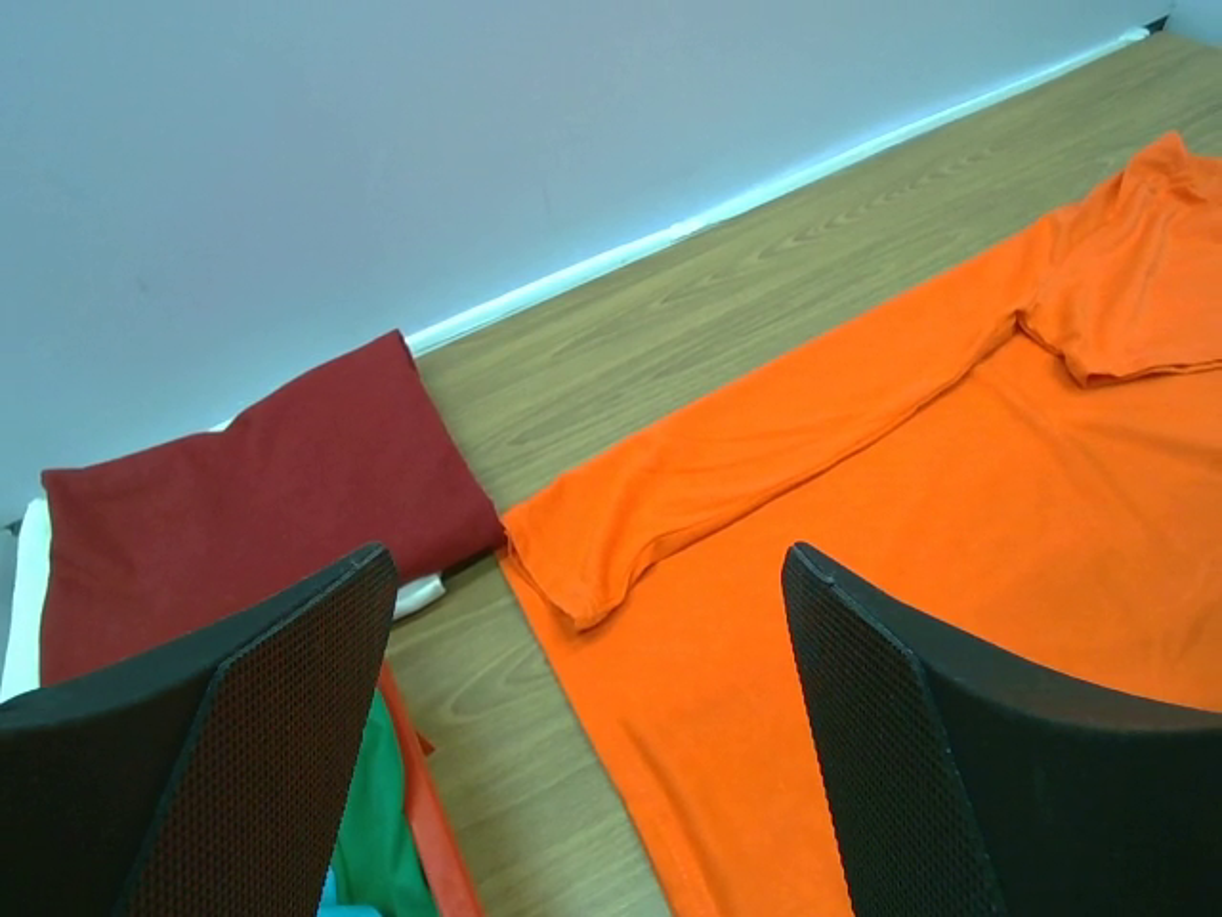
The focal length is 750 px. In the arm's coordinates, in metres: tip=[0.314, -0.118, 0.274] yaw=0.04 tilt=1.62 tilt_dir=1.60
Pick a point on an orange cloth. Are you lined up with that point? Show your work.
Orange cloth: pixel (999, 444)
Going straight down, the gripper lands at: (713, 885)
Error right in the picture ≈ 0.196 m
Error up in the picture ≈ 0.229 m
Picture right, in the arm's axes = (cos(yaw), sin(yaw)) = (cos(0.04), sin(0.04)) = (0.999, 0.040)
Picture up, in the arm's axes = (-sin(yaw), cos(yaw)) = (-0.040, 0.999)
Move = error right × picture right + error up × picture up = 0.196 × (0.999, 0.040) + 0.229 × (-0.040, 0.999) = (0.187, 0.237) m
Goal = tip + move = (0.314, -0.118) + (0.187, 0.237) = (0.501, 0.119) m
Distance to move = √(0.187² + 0.237²) = 0.302 m
Lined up (within 0.02 m)? 0.302 ≥ 0.02, so no
